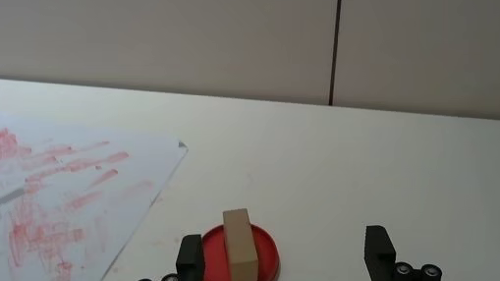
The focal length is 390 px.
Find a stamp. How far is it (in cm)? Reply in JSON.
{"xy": [240, 245], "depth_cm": 26.0}
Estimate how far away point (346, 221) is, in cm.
33.6
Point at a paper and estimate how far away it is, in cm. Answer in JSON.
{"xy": [58, 201], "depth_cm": 34.9}
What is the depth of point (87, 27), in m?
0.480
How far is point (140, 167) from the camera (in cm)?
39.2
